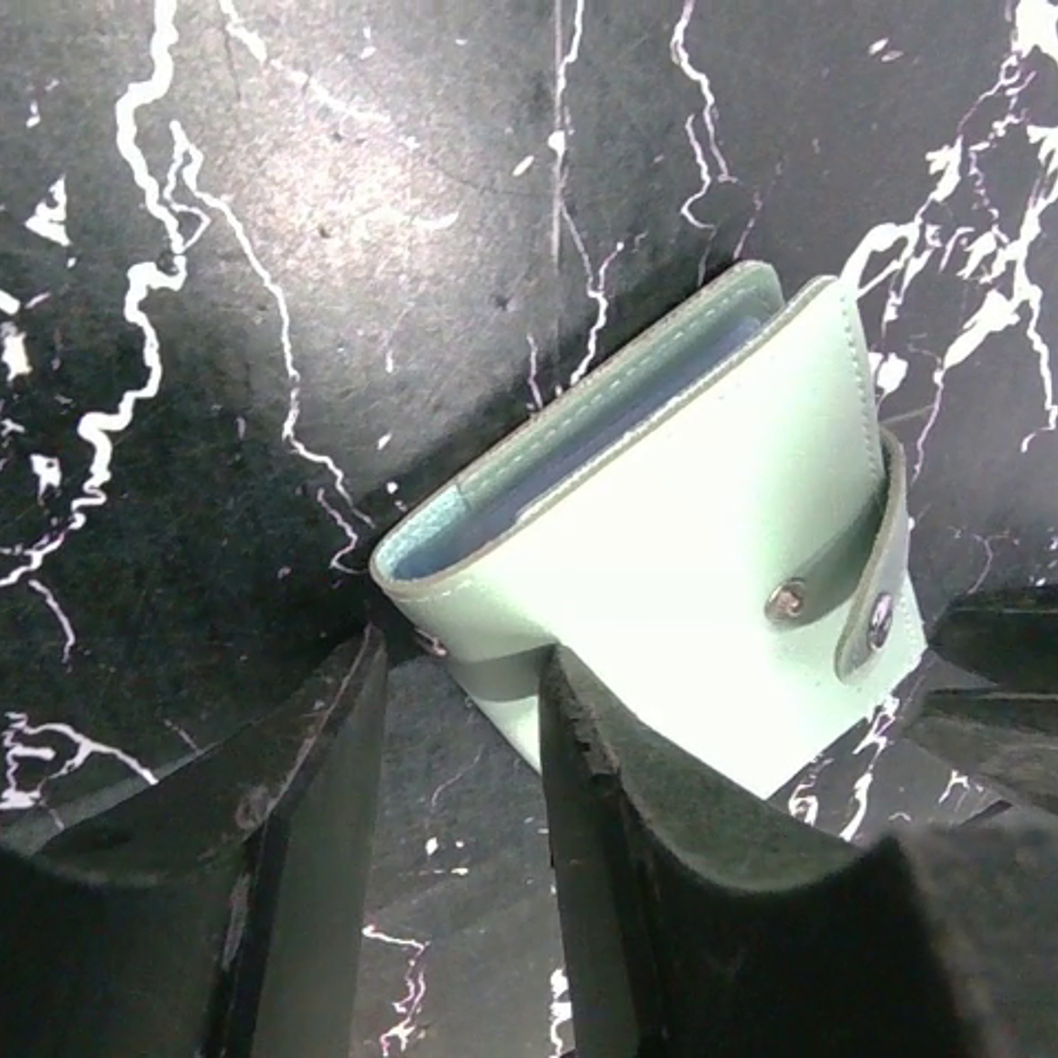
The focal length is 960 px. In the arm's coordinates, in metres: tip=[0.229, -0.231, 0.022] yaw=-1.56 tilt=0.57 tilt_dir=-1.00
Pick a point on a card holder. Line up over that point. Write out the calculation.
Card holder: pixel (671, 534)
Going straight down, the gripper lands at: (454, 651)
Gap right in the image ≈ 0.030 m
Gap up in the image ≈ 0.020 m
Image right, in the arm's axes = (cos(yaw), sin(yaw)) = (cos(-1.56), sin(-1.56)) = (0.011, -1.000)
Image up, in the arm's axes = (-sin(yaw), cos(yaw)) = (1.000, 0.011)
Move = gap right × image right + gap up × image up = 0.030 × (0.011, -1.000) + 0.020 × (1.000, 0.011) = (0.020, -0.030) m
Goal = tip + move = (0.229, -0.231) + (0.020, -0.030) = (0.249, -0.261) m
Length of the move = √(0.020² + (-0.030)²) = 0.036 m
Lined up before moving (within 0.02 m)? 0.036 ≥ 0.02, so no
